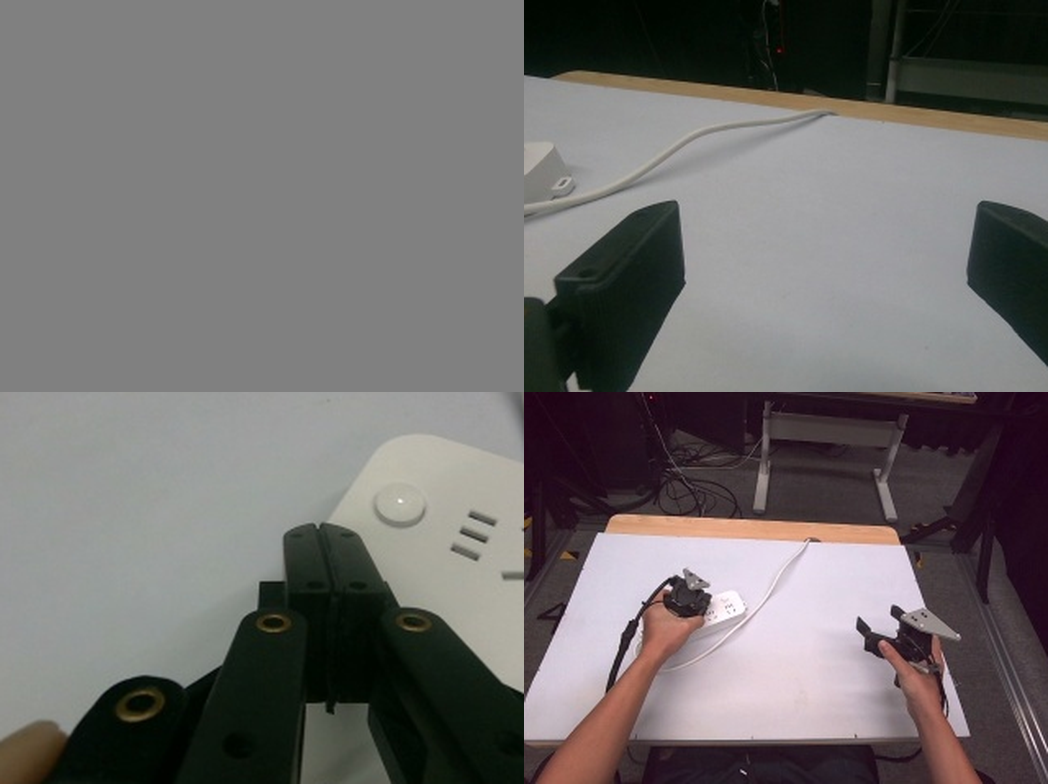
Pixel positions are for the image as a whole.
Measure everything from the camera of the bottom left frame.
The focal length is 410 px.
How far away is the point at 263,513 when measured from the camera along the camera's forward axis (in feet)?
0.551

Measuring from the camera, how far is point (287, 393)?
198 millimetres

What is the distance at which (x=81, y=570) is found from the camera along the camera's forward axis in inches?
6.76

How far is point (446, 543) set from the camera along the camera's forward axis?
11.3cm

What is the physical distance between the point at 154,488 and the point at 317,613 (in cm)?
12.9

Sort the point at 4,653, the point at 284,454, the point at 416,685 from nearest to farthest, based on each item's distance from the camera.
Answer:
the point at 416,685 < the point at 4,653 < the point at 284,454

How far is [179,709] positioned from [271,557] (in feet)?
0.334

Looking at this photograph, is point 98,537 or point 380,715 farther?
point 98,537

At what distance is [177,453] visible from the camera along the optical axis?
193 millimetres

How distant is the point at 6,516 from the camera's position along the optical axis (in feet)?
0.635

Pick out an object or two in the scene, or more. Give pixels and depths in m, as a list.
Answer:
- power strip (492, 556): 0.108 m

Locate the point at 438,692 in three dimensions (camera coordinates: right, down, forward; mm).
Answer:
(26, 15, 58)

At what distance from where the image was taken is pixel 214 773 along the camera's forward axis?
48mm

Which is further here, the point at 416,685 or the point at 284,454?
the point at 284,454

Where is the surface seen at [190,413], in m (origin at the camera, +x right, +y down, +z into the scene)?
(-0.035, -0.087, 0.204)

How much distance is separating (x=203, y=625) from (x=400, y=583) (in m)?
0.073

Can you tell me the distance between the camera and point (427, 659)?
0.066 metres

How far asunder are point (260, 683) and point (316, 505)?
11.6cm
